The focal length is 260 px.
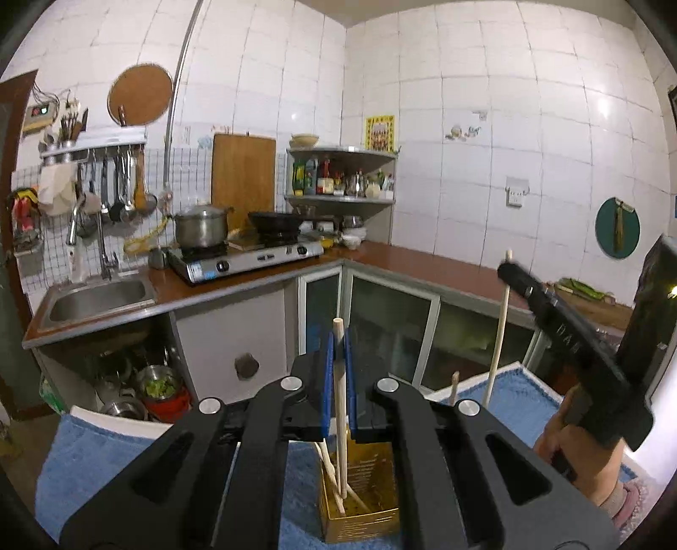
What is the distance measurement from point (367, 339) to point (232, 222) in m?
1.024

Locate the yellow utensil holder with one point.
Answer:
(364, 518)

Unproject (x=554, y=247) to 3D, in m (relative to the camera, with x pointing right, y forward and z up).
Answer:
(1.226, 1.105, 0.126)

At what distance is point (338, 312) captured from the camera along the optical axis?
1.482 metres

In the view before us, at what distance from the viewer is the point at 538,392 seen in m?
0.419

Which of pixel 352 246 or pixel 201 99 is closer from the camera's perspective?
pixel 201 99

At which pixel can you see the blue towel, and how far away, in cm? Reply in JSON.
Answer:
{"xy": [523, 394], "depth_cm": 42.8}

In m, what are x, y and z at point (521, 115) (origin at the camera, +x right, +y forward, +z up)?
(1.072, 1.046, 0.903)

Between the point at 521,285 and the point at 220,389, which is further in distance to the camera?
the point at 220,389

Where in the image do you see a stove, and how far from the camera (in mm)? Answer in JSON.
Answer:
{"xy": [250, 260], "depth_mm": 1036}

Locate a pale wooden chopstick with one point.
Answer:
[341, 444]

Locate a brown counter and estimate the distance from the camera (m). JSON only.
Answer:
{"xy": [427, 269], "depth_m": 1.292}

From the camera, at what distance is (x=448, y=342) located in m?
1.122

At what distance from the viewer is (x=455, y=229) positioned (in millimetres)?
1507

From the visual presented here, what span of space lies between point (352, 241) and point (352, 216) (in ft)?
0.857

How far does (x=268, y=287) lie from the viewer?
3.713 ft

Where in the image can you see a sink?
(97, 296)

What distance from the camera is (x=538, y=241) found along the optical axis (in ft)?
3.835

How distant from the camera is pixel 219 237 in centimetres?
102.2

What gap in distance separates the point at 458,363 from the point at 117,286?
1567 mm

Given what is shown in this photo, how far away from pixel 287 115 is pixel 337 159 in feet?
1.542

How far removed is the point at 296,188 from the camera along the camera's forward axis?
170.1cm
